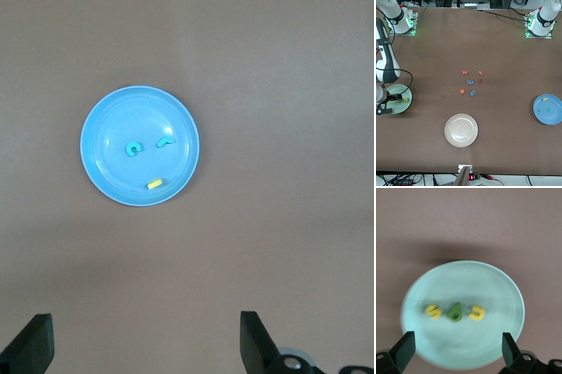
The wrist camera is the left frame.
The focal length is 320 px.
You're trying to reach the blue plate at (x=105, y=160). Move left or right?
Left

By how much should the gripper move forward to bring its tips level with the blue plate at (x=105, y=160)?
15.3 inches

